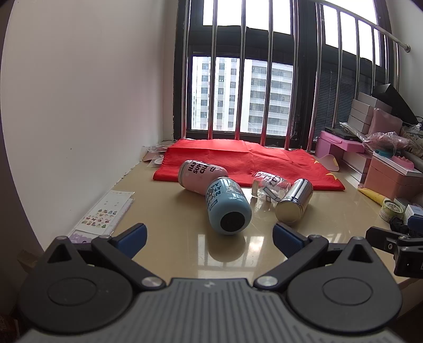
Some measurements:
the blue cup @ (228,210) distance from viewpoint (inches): 13.3
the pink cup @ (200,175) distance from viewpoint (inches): 18.5
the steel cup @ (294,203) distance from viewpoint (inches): 14.7
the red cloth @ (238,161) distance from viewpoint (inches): 26.7
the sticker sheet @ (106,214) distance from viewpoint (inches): 15.6
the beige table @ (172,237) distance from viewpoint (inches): 14.0
